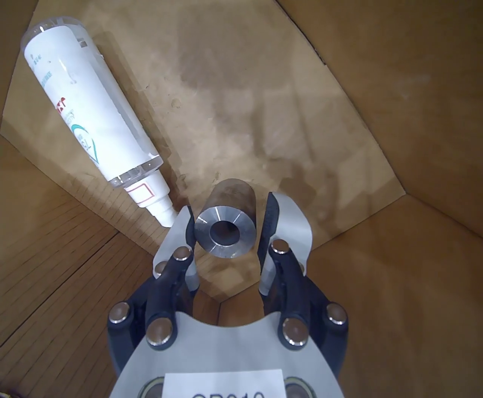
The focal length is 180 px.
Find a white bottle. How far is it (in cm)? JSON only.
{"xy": [59, 50], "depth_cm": 8.4}
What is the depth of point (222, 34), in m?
0.105
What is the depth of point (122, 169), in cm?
11.1
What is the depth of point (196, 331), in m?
0.057
